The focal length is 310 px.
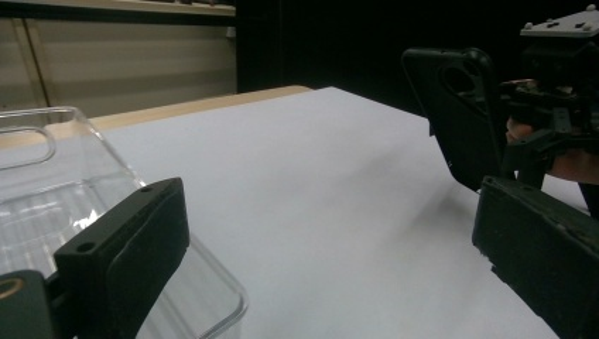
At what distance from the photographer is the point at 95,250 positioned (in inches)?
2.26

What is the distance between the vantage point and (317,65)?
1410 millimetres

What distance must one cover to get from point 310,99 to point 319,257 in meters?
0.429

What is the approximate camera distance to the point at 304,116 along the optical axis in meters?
0.534

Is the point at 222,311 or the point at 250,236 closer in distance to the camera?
the point at 222,311

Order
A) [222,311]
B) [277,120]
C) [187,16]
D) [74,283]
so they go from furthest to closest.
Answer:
[187,16]
[277,120]
[222,311]
[74,283]

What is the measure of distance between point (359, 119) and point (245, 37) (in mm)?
1042

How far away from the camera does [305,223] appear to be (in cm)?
28.2

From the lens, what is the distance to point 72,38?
1.237 m

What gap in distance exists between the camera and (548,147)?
0.741ft

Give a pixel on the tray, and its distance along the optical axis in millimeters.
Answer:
[43,191], 269 millimeters

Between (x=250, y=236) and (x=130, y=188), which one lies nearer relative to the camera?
(x=130, y=188)

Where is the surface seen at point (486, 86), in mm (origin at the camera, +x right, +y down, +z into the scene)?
(122, -54, 199)

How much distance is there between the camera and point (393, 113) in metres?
0.607

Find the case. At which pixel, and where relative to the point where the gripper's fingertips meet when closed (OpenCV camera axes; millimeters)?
(462, 123), offset (123, -45, 136)

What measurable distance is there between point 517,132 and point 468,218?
98mm

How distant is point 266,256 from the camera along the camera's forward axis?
240mm

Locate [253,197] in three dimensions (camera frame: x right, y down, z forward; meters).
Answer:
(-0.047, 0.028, 0.308)

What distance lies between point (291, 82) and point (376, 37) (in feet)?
1.833
